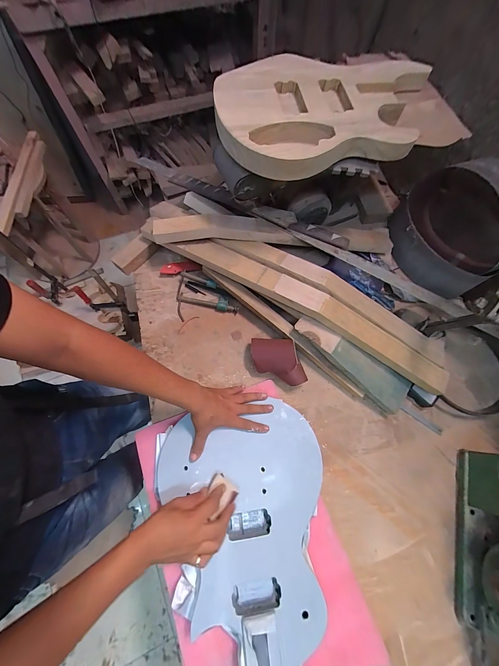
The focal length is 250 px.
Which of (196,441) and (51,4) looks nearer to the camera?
(196,441)

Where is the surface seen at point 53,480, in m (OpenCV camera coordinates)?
(-0.314, 0.236, 0.395)

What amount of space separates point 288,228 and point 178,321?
0.375 m

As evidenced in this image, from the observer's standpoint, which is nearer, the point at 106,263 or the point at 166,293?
the point at 166,293

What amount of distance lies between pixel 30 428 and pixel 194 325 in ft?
1.232

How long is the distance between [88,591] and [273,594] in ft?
1.011

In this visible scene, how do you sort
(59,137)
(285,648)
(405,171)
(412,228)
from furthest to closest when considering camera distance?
(59,137), (405,171), (412,228), (285,648)

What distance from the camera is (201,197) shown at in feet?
2.188

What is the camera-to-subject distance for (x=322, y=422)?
1.900ft

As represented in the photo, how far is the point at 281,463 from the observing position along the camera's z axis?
0.498 m

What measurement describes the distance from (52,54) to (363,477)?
1.798 meters

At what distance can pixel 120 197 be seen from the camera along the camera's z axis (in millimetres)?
1538

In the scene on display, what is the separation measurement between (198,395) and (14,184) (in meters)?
1.318

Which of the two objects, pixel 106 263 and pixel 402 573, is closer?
pixel 402 573

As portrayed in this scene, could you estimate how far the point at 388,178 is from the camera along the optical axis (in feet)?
2.881

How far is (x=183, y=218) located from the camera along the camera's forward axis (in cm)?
62.3

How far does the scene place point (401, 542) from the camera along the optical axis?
1.640 ft

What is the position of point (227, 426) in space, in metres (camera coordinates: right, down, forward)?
(-0.045, 0.189, 0.500)

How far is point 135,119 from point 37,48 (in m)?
0.373

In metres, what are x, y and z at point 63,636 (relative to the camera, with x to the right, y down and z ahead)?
(-0.212, 0.346, 0.282)

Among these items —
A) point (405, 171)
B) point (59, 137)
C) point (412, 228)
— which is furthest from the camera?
point (59, 137)

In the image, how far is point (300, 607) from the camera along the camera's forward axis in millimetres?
421

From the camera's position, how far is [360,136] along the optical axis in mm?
452
